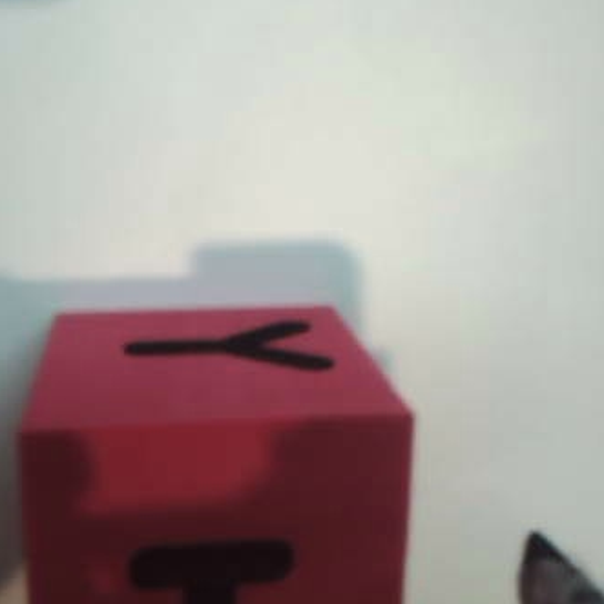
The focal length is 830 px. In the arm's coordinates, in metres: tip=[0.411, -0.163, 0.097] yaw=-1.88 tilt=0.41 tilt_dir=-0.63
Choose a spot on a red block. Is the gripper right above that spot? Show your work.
Red block: pixel (216, 455)
Where the gripper would land: (186, 518)
Error right in the picture ≈ 0.004 m
Error up in the picture ≈ 0.008 m
Picture right, in the arm's axes = (cos(yaw), sin(yaw)) = (cos(-1.88), sin(-1.88)) = (-0.304, -0.953)
Picture up, in the arm's axes = (-sin(yaw), cos(yaw)) = (0.953, -0.304)
Move = error right × picture right + error up × picture up = 0.004 × (-0.304, -0.953) + 0.008 × (0.953, -0.304) = (0.006, -0.006) m
New position = tip + move = (0.411, -0.163) + (0.006, -0.006) = (0.417, -0.169) m
Distance to move = √(0.006² + (-0.006)²) = 0.008 m
Lined up (within 0.02 m)? 0.008 < 0.02, so yes
